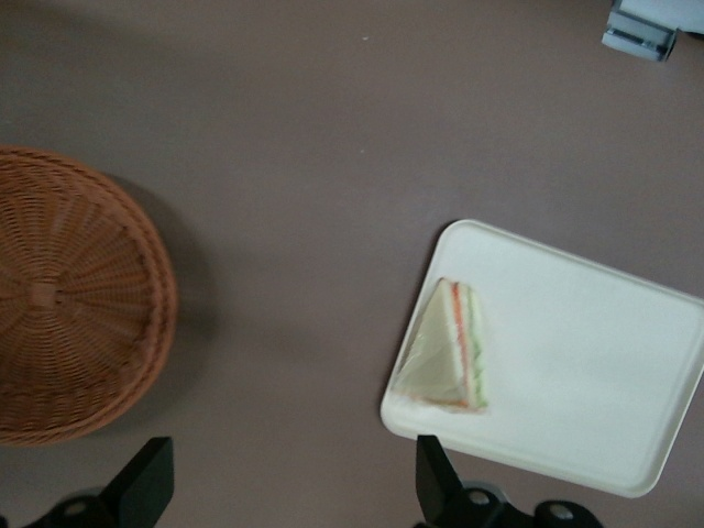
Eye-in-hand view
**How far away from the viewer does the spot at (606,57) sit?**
From the look of it, the spot at (606,57) is 482 millimeters from the camera.

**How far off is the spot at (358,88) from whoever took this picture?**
From the look of it, the spot at (358,88) is 465 millimeters from the camera.

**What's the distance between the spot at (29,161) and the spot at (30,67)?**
The real-world distance between the spot at (29,161) and the spot at (30,67) is approximately 110 millimeters.

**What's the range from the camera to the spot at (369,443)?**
Looking through the camera, the spot at (369,443) is about 496 millimeters away.

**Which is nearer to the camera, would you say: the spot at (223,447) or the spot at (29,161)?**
In the comparison between the spot at (223,447) and the spot at (29,161), the closer to the camera is the spot at (29,161).

